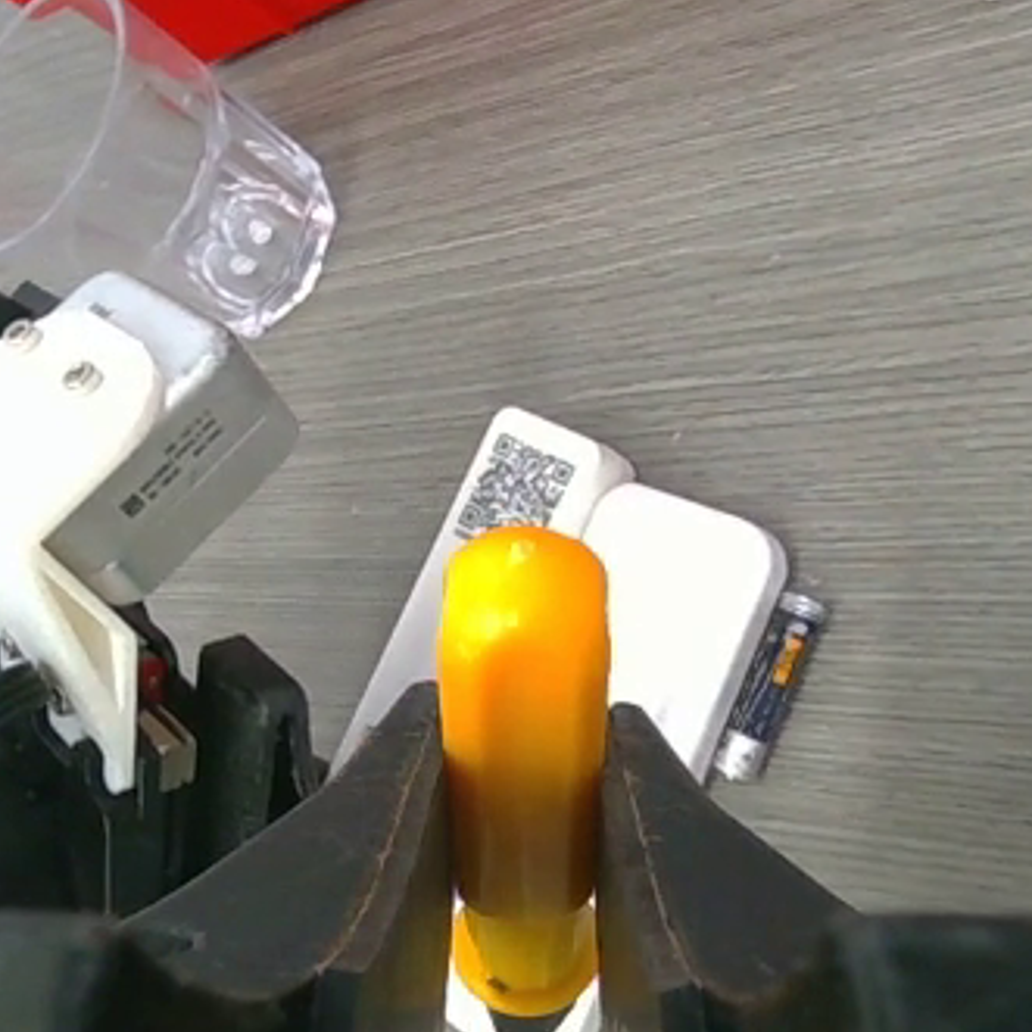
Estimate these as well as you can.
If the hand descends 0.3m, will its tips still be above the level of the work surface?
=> Nope.
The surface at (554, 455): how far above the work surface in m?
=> 0.017m.
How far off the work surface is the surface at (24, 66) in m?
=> 0.081m.
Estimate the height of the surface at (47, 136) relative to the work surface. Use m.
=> 0.067m.
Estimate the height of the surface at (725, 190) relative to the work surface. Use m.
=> 0.000m.
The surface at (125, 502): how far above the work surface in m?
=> 0.143m.
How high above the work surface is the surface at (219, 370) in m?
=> 0.139m.
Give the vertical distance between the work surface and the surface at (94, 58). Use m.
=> 0.069m.
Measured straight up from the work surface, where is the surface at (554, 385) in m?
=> 0.000m.
